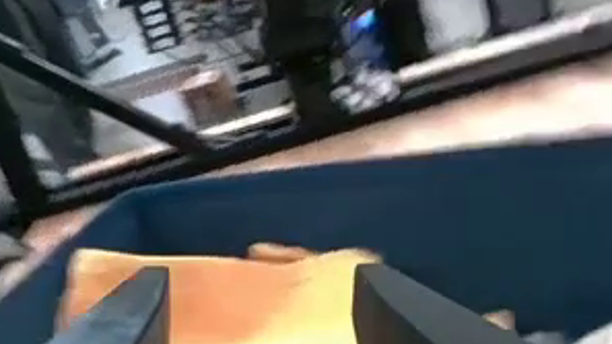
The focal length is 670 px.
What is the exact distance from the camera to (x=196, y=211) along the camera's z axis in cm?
34.8

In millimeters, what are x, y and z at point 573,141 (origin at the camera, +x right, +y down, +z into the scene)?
(103, -12, 282)

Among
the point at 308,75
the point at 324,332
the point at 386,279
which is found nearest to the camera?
the point at 386,279

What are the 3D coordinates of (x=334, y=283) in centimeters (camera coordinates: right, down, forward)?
(1.1, 4.9, 29.8)

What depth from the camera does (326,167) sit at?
32.5cm

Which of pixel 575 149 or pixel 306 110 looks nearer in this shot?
pixel 575 149

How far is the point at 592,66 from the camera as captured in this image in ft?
2.469

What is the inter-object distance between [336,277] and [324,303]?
16mm

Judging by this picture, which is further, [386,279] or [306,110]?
[306,110]

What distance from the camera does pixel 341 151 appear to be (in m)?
0.723

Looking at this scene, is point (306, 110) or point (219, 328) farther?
point (306, 110)

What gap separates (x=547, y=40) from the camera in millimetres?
846

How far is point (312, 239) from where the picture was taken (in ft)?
1.087

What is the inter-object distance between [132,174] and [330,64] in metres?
0.264

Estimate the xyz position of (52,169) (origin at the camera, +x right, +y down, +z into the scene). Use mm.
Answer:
(-326, -3, 824)

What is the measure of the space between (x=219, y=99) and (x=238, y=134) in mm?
2763

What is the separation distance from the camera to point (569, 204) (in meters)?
0.287

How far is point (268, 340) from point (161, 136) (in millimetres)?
537

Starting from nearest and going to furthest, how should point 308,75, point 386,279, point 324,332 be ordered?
point 386,279
point 324,332
point 308,75

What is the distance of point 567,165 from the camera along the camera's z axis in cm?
28.5

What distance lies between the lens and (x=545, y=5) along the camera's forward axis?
2624mm

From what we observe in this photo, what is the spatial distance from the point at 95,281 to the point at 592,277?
0.213 metres

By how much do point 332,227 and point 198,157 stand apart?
47.7cm
